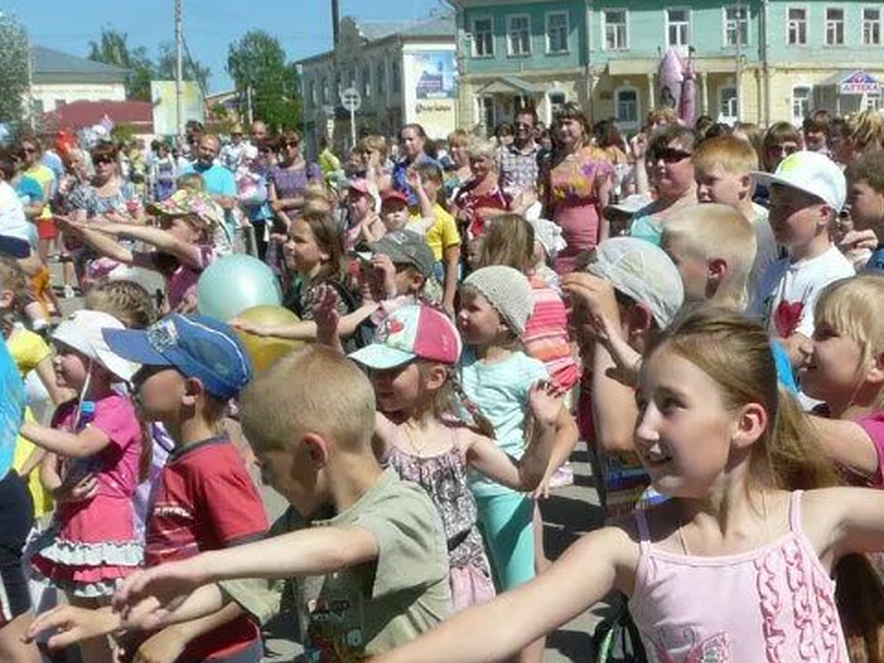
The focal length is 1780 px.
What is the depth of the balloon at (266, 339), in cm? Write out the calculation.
Opposite edges: (252, 365), (313, 325)
Physical size ≈ 27.1 cm
Size in pixels = √((313 − 252)² + (365 − 325)²) = 73 px
Depth = focal length × physical size / size in pixels = 1780 × 27.1 / 73 = 660.8 cm
